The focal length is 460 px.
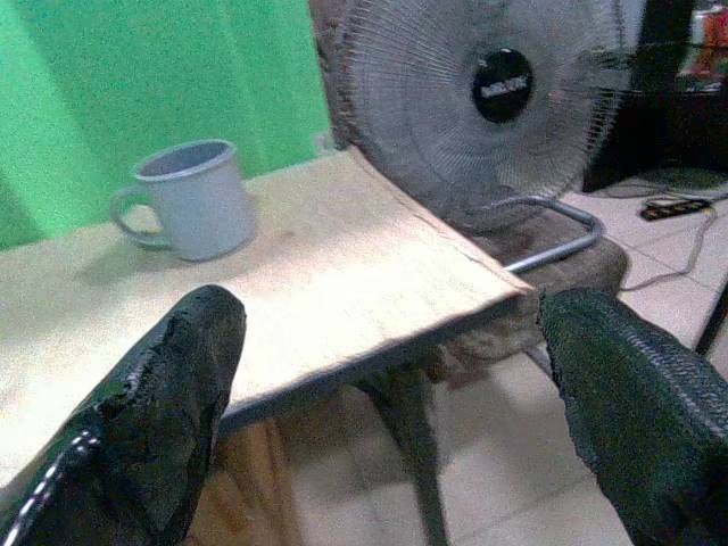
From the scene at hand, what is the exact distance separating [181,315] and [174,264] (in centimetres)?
33.2

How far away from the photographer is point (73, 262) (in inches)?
16.83

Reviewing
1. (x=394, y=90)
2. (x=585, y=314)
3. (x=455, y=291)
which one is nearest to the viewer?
(x=585, y=314)

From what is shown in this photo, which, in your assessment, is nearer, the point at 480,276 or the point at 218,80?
the point at 480,276

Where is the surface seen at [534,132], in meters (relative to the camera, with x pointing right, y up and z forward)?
(0.236, 0.193, 0.640)

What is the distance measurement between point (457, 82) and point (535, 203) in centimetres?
24.6

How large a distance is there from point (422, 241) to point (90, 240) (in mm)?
338

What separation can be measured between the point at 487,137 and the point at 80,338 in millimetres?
522

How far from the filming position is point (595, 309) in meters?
0.081

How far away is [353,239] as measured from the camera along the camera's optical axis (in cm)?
36.9

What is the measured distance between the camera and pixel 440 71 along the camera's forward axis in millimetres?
571

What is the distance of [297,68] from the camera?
484mm

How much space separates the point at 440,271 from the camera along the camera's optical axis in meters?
0.311

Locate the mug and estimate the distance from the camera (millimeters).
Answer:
(191, 196), 352 millimeters

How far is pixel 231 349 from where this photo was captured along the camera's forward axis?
0.305 feet

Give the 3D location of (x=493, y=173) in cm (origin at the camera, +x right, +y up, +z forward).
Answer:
(18.4, 13.9, 66.0)

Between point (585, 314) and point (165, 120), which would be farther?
point (165, 120)

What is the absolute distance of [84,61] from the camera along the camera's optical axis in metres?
0.425
